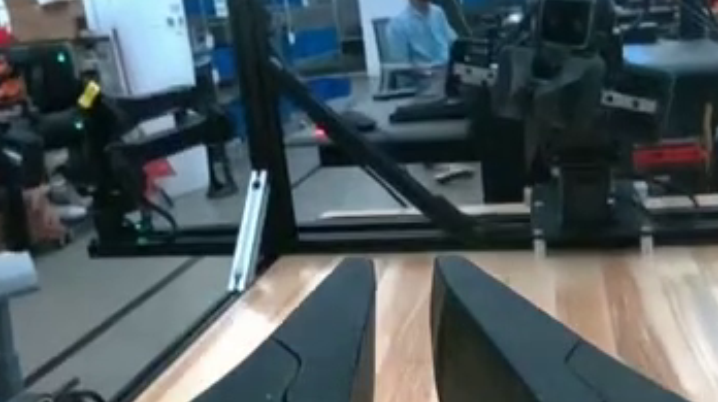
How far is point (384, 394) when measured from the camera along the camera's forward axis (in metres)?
0.49

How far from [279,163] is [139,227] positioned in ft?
0.81

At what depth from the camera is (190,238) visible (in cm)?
89.0

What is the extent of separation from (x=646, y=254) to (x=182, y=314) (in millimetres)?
505

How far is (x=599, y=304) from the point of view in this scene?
59.3 centimetres

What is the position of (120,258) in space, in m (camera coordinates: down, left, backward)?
(0.082, 0.340, -0.951)

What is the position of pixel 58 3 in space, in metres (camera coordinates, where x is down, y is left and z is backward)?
(-1.331, 2.019, -4.389)

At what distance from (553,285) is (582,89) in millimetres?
198

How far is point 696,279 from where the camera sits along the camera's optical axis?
24.37 inches

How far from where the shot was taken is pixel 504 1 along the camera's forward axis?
1.34m

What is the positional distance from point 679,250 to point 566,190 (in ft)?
0.41

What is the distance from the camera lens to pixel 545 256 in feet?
2.36

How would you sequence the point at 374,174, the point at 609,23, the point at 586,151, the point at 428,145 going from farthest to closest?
the point at 428,145, the point at 374,174, the point at 586,151, the point at 609,23

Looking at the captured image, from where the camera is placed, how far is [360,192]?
1.00m

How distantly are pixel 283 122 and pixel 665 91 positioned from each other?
44.0 centimetres

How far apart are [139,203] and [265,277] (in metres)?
0.26

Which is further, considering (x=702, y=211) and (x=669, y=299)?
(x=702, y=211)

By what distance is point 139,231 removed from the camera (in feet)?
3.03

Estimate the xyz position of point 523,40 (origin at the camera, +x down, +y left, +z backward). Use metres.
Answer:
(-0.143, -0.145, -0.591)

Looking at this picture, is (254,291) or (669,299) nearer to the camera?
(669,299)

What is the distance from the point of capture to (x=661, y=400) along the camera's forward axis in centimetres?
6.4

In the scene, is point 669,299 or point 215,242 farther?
point 215,242

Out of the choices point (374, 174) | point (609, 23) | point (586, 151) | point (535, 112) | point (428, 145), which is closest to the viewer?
point (535, 112)
